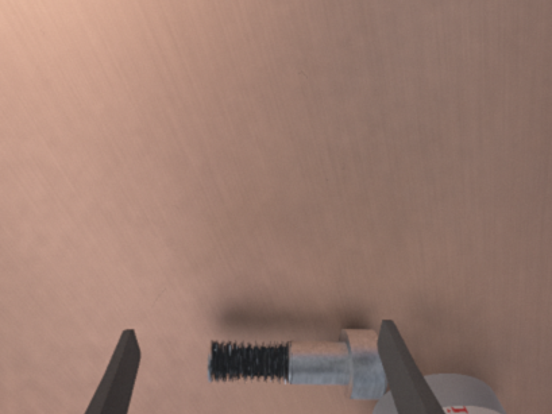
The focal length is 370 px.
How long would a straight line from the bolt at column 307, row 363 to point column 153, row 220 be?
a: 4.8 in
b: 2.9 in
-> b
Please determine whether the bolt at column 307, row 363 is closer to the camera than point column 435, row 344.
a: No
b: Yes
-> b
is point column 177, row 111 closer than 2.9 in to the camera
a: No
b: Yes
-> a
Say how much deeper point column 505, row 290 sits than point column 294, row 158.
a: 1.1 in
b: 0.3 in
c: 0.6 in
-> a
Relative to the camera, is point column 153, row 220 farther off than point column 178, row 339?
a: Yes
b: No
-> b
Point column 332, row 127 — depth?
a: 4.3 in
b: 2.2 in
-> a
